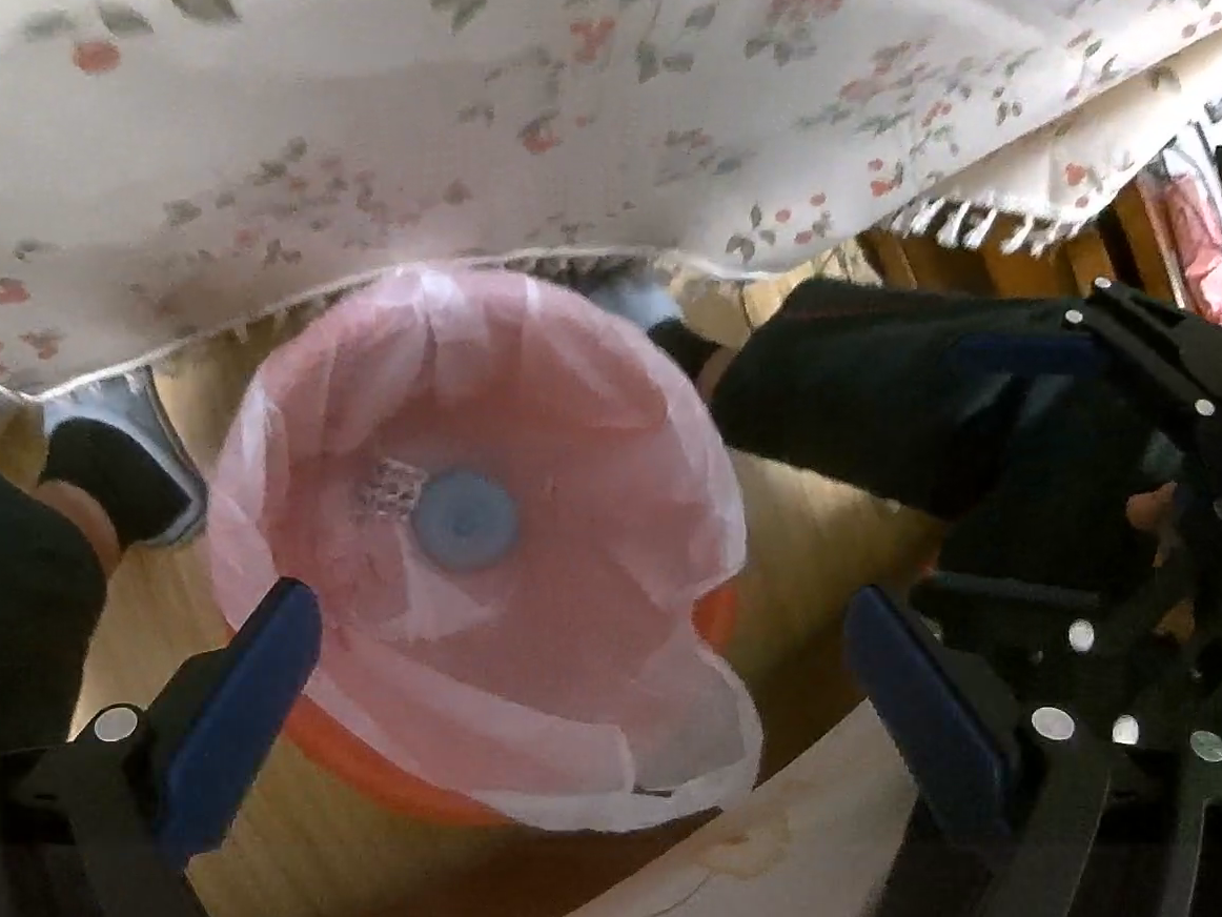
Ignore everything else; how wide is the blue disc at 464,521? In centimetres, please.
8.1 centimetres wide.
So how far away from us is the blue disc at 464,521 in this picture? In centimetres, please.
The depth is 49.1 centimetres.
